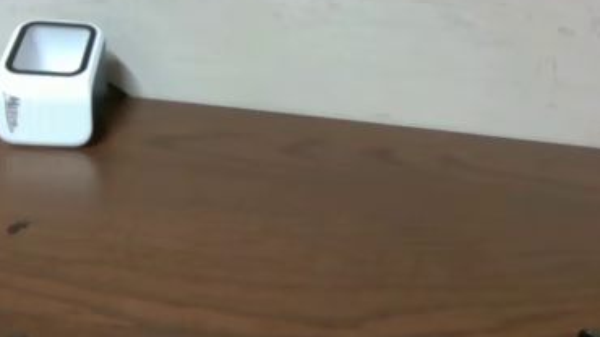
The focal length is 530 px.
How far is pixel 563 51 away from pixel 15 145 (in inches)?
22.20

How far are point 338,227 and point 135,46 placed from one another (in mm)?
322

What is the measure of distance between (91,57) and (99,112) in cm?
6.5

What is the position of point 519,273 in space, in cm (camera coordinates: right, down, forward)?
(16.7, 8.0, 39.8)

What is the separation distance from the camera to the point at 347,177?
1.634ft

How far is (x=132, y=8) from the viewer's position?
563 mm

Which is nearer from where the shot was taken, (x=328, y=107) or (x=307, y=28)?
(x=307, y=28)

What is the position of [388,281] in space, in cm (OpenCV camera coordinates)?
(6.3, 8.0, 37.2)

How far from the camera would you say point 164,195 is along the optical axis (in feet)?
1.431

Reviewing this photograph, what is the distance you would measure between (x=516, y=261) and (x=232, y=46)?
0.361m

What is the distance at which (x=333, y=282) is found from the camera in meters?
0.364

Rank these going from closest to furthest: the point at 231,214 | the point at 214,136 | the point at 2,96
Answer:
the point at 231,214, the point at 2,96, the point at 214,136

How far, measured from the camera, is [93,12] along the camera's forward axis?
566 millimetres

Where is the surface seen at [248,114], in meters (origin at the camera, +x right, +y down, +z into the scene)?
(-0.058, -0.061, 0.598)

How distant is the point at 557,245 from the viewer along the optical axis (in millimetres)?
435

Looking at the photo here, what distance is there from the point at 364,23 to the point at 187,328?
0.379 m

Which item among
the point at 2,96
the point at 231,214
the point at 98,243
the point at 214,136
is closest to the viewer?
the point at 98,243

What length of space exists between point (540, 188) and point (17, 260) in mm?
465

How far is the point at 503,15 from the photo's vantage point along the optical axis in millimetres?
556

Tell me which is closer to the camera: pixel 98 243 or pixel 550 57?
pixel 98 243

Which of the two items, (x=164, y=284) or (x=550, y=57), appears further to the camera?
(x=550, y=57)

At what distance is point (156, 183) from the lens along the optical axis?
1.477 ft

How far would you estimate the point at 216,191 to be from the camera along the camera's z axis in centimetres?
45.0
